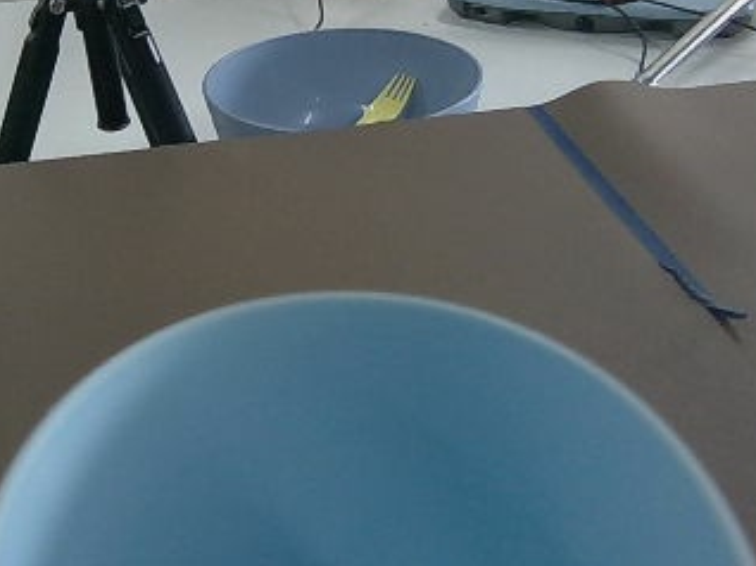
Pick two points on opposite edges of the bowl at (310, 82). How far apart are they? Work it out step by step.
True size ≈ 19.7 cm
Edge pixels: (205, 95), (477, 60)
Apparent size = √((477 - 205)² + (95 - 60)²) = 274 px
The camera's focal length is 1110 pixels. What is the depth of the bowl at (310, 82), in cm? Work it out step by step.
Depth = focal length × true size / apparent size = 1110 × 19.7 / 274 = 79.8 cm
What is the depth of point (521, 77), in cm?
99.4
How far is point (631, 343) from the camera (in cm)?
46.8
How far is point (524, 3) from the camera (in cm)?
110.2
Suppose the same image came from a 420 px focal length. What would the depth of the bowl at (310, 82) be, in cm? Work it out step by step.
Depth = focal length × true size / apparent size = 420 × 19.7 / 274 = 30.2 cm
